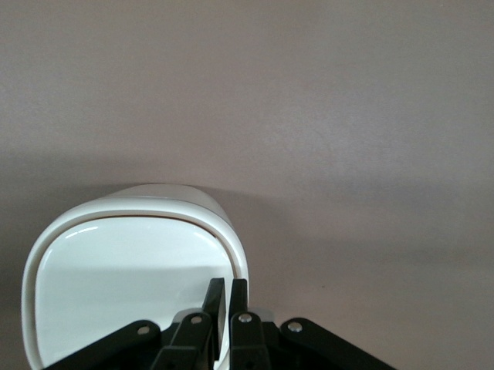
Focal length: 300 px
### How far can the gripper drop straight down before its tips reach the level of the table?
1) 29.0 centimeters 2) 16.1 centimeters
2

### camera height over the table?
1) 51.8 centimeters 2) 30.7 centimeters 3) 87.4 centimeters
2

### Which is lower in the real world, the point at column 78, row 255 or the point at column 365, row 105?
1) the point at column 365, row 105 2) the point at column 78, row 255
1

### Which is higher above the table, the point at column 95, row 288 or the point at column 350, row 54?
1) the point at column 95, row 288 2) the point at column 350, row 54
1

